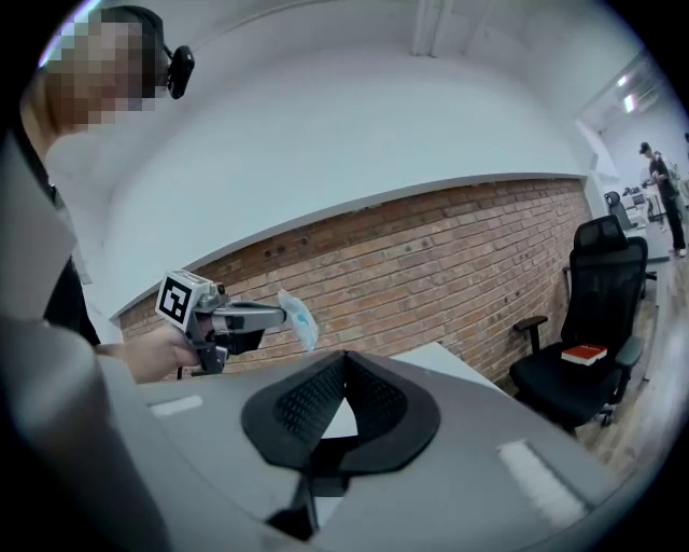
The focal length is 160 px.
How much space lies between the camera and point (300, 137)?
630 mm

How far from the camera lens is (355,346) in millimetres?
692

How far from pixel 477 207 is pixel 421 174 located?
0.404 m

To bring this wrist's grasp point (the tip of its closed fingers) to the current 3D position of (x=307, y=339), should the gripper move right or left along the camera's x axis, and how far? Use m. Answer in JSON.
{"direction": "left", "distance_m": 0.052}

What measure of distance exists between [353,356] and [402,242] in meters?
0.687

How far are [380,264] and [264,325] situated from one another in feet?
1.880

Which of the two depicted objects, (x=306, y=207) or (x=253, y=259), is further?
(x=253, y=259)

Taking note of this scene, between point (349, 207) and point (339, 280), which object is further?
point (339, 280)

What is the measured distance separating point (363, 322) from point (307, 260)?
37.8 cm

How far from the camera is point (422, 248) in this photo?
0.704 m

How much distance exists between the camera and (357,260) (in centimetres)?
71.6

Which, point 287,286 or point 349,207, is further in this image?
point 287,286

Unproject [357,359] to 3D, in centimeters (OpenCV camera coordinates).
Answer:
(0.6, 5.4, 9.4)

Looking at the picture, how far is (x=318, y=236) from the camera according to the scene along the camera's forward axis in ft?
2.399

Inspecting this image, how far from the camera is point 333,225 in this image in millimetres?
730

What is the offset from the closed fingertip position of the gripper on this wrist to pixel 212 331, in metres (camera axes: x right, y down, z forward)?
(-0.190, 0.033, 0.082)

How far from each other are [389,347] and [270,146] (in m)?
1.117

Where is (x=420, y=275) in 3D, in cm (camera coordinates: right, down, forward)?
(32.8, 1.3, 69.7)

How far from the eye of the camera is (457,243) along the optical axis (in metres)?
0.696

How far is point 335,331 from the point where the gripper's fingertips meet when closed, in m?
0.633

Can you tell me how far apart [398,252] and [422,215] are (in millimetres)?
225

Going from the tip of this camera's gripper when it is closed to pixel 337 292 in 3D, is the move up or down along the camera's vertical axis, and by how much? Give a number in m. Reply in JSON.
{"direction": "down", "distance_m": 0.036}

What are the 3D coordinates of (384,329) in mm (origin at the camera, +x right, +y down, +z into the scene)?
(165, 253, 691)

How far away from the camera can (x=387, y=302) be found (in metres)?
0.698

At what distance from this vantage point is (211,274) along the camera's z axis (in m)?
0.753
